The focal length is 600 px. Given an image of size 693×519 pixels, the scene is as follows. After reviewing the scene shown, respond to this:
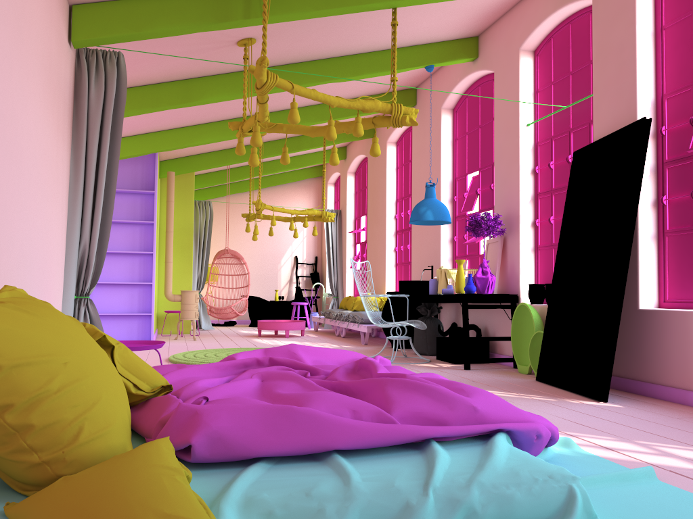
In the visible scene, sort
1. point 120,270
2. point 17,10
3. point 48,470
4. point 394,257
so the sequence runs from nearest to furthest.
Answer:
point 48,470
point 17,10
point 120,270
point 394,257

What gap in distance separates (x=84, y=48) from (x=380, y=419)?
4169mm

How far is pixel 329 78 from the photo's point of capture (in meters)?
7.12

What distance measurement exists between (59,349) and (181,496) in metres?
0.65

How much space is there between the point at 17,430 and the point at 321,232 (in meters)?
14.0

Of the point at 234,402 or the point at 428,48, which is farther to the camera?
the point at 428,48

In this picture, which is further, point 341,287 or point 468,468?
point 341,287

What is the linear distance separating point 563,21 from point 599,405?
13.5 feet

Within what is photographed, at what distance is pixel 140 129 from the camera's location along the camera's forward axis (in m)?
8.20

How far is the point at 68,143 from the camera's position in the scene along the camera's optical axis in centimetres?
456

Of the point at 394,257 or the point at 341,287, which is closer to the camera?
the point at 394,257

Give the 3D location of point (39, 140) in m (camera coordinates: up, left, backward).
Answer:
(0.76, 1.84, -3.61)

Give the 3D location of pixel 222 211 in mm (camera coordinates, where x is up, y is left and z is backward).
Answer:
(1355, 3063, -14886)

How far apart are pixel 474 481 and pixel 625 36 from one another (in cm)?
464

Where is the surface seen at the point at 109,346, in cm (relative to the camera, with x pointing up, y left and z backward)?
(-32, 96, -244)

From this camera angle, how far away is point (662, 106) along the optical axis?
5.03 metres

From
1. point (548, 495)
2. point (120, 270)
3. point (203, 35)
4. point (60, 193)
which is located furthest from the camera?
point (120, 270)

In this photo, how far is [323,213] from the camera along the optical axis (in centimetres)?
1074

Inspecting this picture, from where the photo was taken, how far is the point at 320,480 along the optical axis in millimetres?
1895

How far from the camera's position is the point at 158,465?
160cm

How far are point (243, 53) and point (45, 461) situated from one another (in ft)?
17.8

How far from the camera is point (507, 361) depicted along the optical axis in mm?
6535

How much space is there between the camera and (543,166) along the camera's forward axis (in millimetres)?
6655
